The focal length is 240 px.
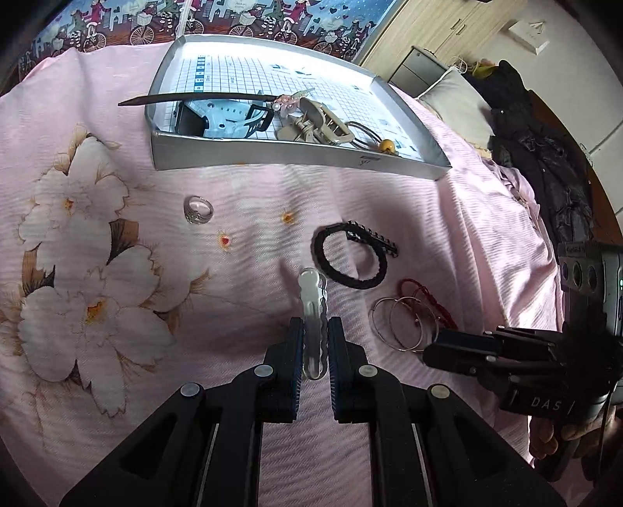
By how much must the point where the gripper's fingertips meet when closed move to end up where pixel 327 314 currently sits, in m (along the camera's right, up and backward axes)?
(0.009, 0.005, -0.007)

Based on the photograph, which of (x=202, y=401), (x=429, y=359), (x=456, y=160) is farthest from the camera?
(x=456, y=160)

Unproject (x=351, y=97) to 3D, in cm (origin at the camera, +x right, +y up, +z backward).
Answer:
(5.8, 24.8, -29.3)

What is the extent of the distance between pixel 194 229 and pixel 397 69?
1.376 m

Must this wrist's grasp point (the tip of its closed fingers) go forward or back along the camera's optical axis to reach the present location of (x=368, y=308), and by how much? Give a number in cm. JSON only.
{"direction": "forward", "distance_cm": 2.5}

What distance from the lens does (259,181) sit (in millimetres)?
170

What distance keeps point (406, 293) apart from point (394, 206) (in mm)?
94

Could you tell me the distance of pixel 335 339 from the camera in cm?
9.8

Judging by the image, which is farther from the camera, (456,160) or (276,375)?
(456,160)

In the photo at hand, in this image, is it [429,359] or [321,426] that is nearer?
[321,426]

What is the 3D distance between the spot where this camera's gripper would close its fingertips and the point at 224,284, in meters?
0.055

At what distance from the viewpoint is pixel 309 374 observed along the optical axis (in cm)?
11.2

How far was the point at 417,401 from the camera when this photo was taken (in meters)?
0.066

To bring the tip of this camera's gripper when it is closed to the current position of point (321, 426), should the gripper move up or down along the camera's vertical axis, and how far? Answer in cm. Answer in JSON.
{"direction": "down", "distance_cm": 4.5}

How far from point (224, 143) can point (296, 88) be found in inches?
7.25

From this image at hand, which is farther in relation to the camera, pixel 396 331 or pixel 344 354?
pixel 396 331

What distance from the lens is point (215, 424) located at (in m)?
0.062

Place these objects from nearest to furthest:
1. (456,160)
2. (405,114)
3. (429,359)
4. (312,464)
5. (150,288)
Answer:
(312,464) → (150,288) → (429,359) → (405,114) → (456,160)

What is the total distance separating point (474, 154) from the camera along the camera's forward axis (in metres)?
0.411

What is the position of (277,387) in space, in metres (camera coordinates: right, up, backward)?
(-0.012, -0.043, -0.074)

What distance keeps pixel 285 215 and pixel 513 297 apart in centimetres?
34.0

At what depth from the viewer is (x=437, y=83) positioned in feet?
2.105

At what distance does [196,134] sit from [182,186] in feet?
0.126

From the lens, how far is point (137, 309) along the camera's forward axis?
99 millimetres

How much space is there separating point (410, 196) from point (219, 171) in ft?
0.659

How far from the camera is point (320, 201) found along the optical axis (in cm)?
18.2

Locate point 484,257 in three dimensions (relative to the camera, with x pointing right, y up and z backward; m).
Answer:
(0.211, 0.007, -0.240)
